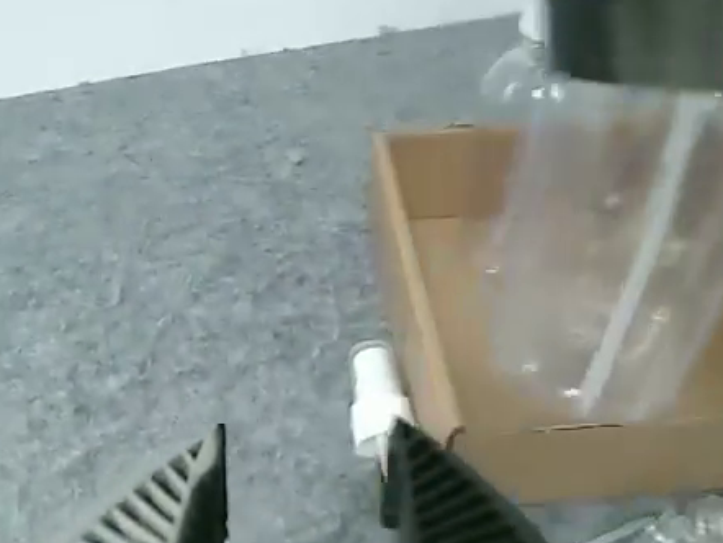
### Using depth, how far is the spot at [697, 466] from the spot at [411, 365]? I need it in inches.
About 4.0 in.

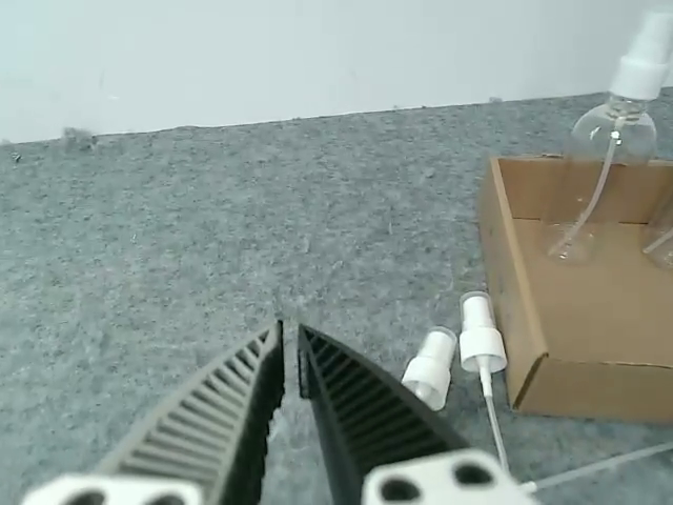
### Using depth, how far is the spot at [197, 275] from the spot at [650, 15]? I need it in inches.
About 11.6 in.

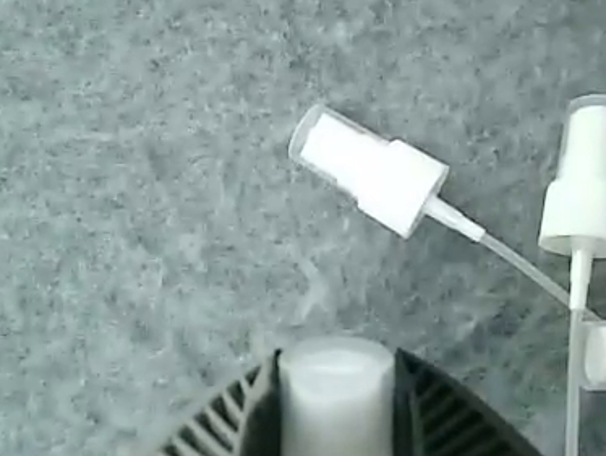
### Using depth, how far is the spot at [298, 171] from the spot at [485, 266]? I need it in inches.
About 2.5 in.

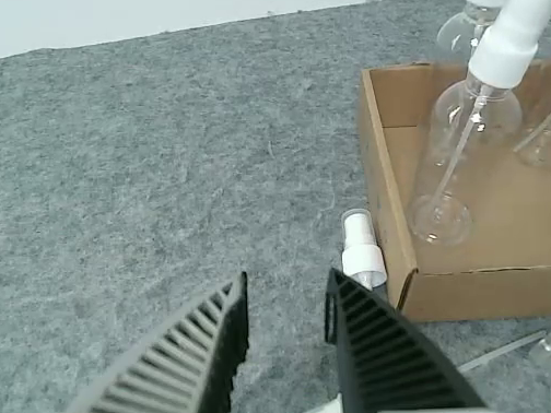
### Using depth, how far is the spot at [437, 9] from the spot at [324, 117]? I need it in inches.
About 7.7 in.

